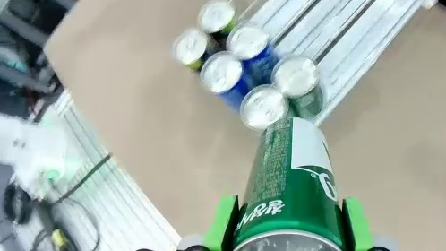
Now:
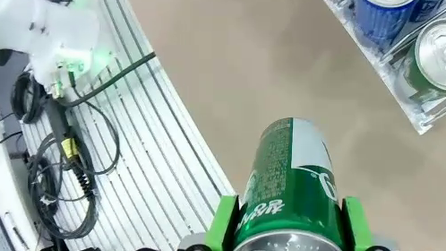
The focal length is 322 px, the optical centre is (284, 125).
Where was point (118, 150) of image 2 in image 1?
[99, 233]
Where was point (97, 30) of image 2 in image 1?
[65, 141]
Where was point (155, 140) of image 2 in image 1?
[127, 221]
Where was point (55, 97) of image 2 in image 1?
[40, 199]
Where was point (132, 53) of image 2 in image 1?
[94, 158]
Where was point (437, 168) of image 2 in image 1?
hidden
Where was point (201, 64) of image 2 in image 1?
[141, 152]
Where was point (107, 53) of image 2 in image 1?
[77, 159]
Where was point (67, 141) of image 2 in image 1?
[57, 232]
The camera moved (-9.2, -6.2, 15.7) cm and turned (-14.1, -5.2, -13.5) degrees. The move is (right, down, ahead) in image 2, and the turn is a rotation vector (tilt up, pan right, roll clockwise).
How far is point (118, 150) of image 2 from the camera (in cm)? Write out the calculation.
In image 1: (99, 233)
Lens distortion: too large to triangulate
Estimated depth ≈ 58.2 cm
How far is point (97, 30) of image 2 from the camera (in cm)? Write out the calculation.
In image 1: (65, 141)
Lens distortion: too large to triangulate
Estimated depth ≈ 58.5 cm
